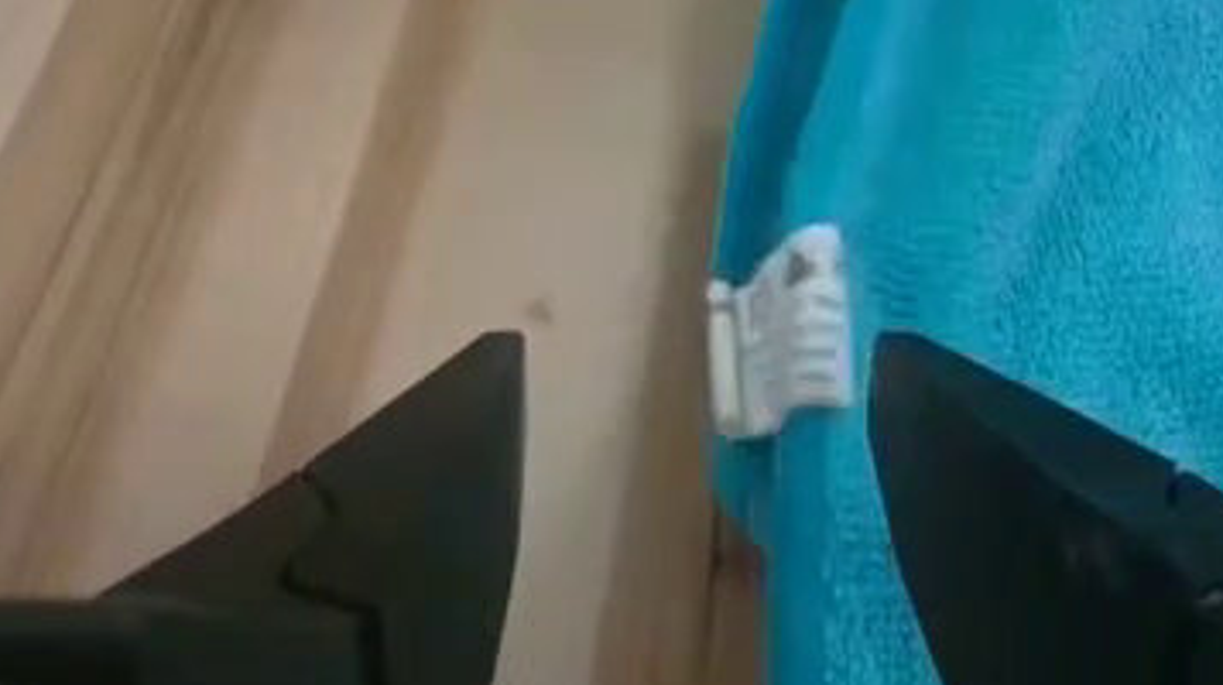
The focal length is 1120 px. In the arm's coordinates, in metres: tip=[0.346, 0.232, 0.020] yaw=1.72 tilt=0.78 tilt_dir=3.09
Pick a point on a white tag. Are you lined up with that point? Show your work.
White tag: at (782, 375)
Where the gripper would land if lowered vertically: (627, 430)
Error right in the image ≈ 0.016 m
Error up in the image ≈ 0.005 m
Image right, in the arm's axes = (cos(yaw), sin(yaw)) = (cos(1.72), sin(1.72)) = (-0.149, 0.989)
Image up, in the arm's axes = (-sin(yaw), cos(yaw)) = (-0.989, -0.149)
Move = error right · image right + error up · image up = 0.016 · (-0.149, 0.989) + 0.005 · (-0.989, -0.149) = (-0.007, 0.015) m
Target = tip + move = (0.346, 0.232) + (-0.007, 0.015) = (0.339, 0.247) m
Length of the move = √((-0.007)² + 0.015²) = 0.017 m
Lined up (within 0.02 m)? 0.017 < 0.02, so yes
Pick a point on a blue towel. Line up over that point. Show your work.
Blue towel: at (1217, 101)
Where the gripper would land if lowered vertically: (627, 430)
Error right in the image ≈ 0.095 m
Error up in the image ≈ 0.054 m
Image right, in the arm's axes = (cos(yaw), sin(yaw)) = (cos(1.72), sin(1.72)) = (-0.149, 0.989)
Image up, in the arm's axes = (-sin(yaw), cos(yaw)) = (-0.989, -0.149)
Move = error right · image right + error up · image up = 0.095 · (-0.149, 0.989) + 0.054 · (-0.989, -0.149) = (-0.068, 0.086) m
Target = tip + move = (0.346, 0.232) + (-0.068, 0.086) = (0.278, 0.318) m
Length of the move = √((-0.068)² + 0.086²) = 0.110 m
Lined up before the move (within 0.02 m)? 0.110 ≥ 0.02, so no
